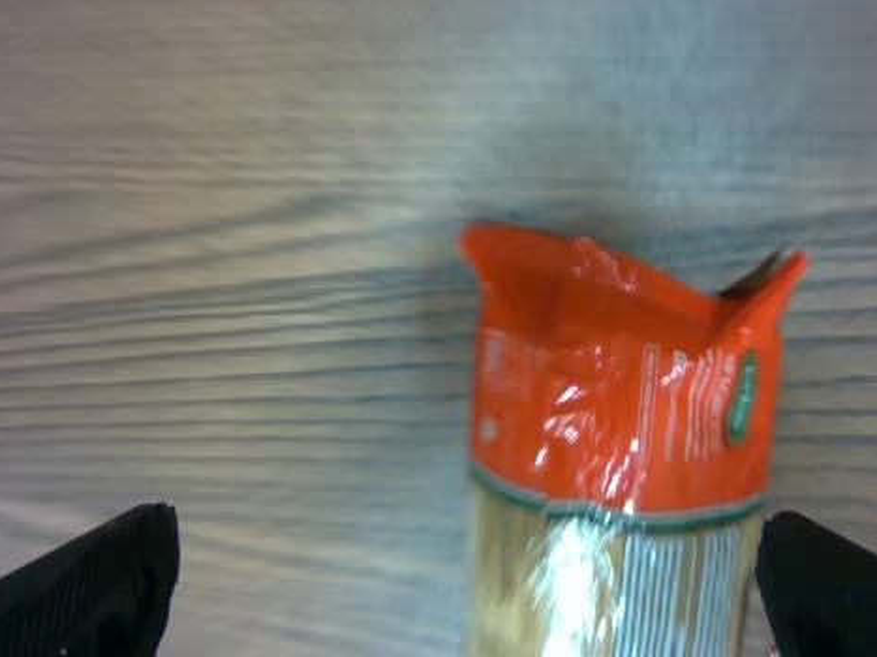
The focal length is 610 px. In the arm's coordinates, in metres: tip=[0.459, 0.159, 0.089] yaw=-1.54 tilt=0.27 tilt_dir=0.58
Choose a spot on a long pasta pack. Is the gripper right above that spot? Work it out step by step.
Long pasta pack: pixel (622, 397)
Going straight down, the gripper lands at: (505, 405)
Error right in the picture ≈ 0.028 m
Error up in the picture ≈ 0.006 m
Picture right, in the arm's axes = (cos(yaw), sin(yaw)) = (cos(-1.54), sin(-1.54)) = (0.031, -1.000)
Picture up, in the arm's axes = (-sin(yaw), cos(yaw)) = (1.000, 0.031)
Move = error right · picture right + error up · picture up = 0.028 · (0.031, -1.000) + 0.006 · (1.000, 0.031) = (0.007, -0.028) m
New position = tip + move = (0.459, 0.159) + (0.007, -0.028) = (0.466, 0.131) m
Distance to move = √(0.007² + (-0.028)²) = 0.029 m
Lined up (within 0.02 m)? 0.029 ≥ 0.02, so no
